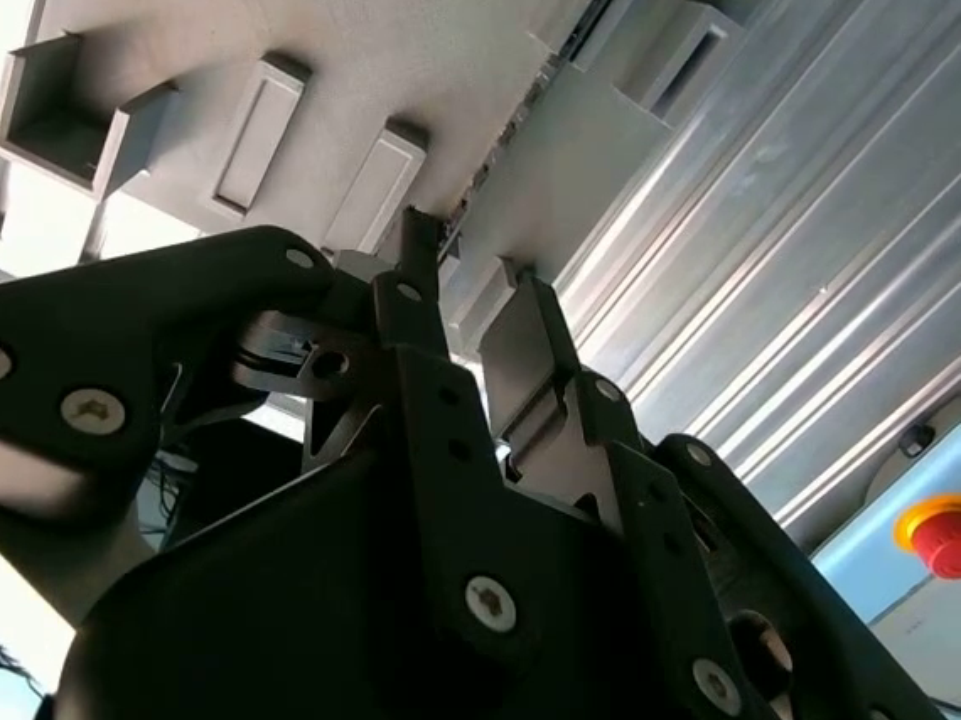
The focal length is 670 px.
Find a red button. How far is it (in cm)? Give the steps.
Pixel: (936, 540)
Edge pixels: (936, 515), (936, 575)
Size in the image = 575 - 515 = 60 px
Actual size ≈ 2.6 cm
Depth = focal length * actual size / size in the image = 670 * 2.6 / 60 = 29.0 cm
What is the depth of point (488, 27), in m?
0.224
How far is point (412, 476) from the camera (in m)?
0.077
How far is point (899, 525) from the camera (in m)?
0.300
